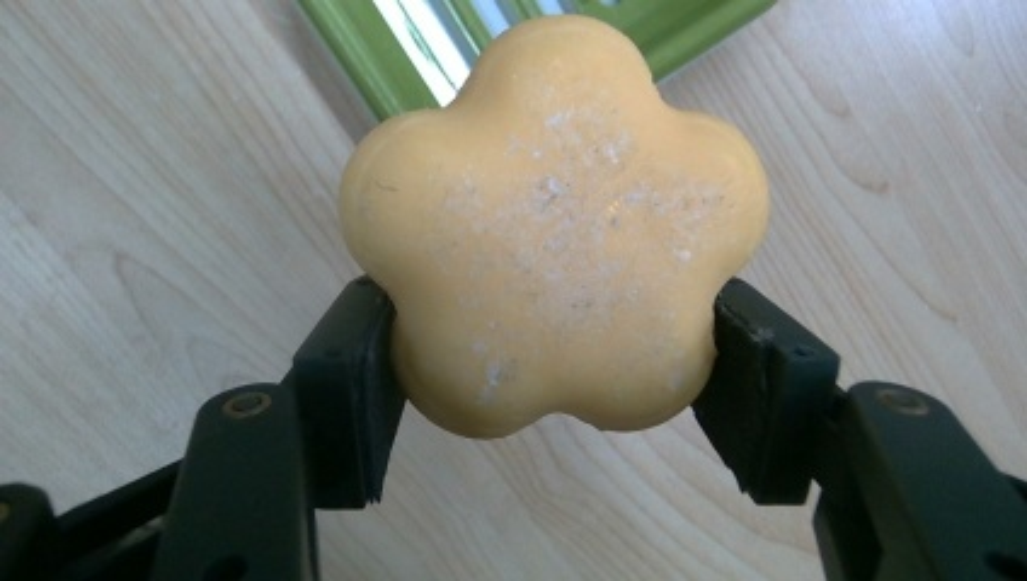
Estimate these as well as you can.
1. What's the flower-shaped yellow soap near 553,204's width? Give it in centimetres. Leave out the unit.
6
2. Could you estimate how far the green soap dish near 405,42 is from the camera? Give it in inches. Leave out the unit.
5
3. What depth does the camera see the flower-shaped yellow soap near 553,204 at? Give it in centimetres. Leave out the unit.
7
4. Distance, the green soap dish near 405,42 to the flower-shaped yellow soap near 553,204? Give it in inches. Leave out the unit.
3
